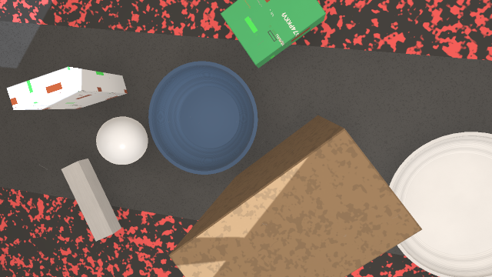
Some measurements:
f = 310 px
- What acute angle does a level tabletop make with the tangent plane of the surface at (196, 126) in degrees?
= 0
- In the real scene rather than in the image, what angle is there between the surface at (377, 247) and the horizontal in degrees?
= 0
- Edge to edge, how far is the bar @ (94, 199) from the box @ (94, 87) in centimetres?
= 6.5
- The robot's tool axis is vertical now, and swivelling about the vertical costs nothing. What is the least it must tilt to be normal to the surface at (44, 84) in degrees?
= 0
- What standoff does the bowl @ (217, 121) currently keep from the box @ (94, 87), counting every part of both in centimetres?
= 4.8
